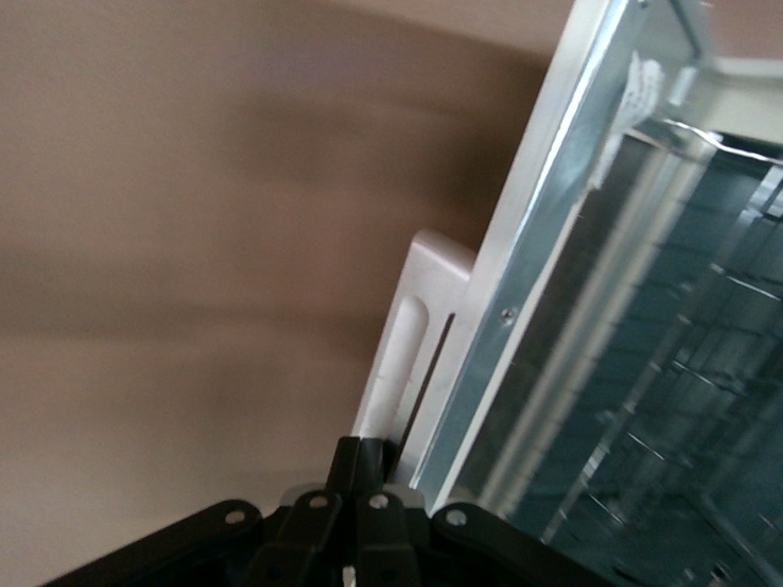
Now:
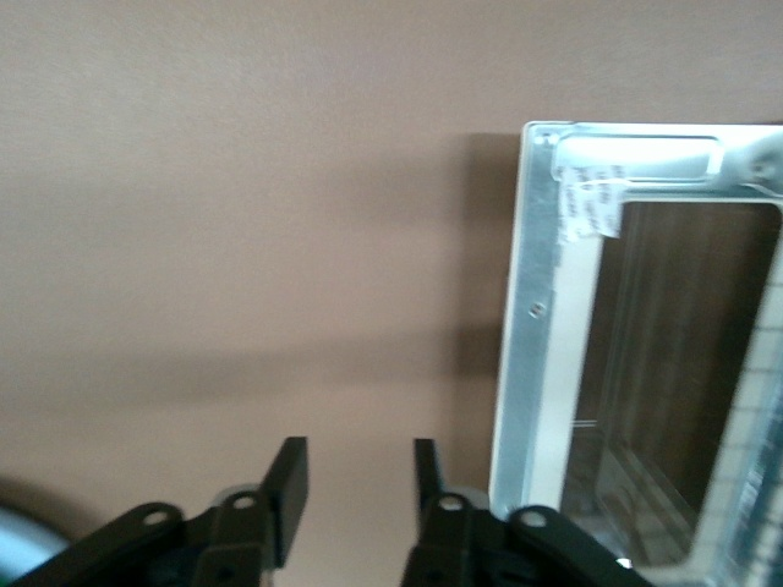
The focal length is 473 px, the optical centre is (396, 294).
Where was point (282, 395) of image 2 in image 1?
[4, 250]
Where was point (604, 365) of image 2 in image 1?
hidden
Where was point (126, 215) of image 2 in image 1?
out of view
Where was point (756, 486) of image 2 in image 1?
[534, 424]
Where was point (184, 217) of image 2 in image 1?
out of view
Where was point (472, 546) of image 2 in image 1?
on the gripper
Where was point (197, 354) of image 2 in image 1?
out of view
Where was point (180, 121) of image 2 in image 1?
out of view
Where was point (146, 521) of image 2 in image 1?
on the gripper
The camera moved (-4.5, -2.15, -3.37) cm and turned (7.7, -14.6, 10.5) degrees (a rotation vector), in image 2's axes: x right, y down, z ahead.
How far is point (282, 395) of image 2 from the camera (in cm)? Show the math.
Match in image 1: (4, 250)
Lens distortion: small
Without the rotation = (4, 250) rotated by (-7.7, 14.6, -10.5) degrees = (177, 367)
Disparity in x = 177 − 282 = -105 px
Pixels from centre = 177 − 396 = -219 px
Depth = (focal length × move right − pixels from centre × move ahead) ÷ disparity = (473 × (-4.5) − (-219) × (-3.37)) ÷ (-105) = (-2128.5 − 738.03) ÷ (-105) = -2866.53 ÷ (-105) = 27.3 cm
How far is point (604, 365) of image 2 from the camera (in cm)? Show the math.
Match in image 1: hidden, so can't triangulate
Depth ≈ 28.3 cm
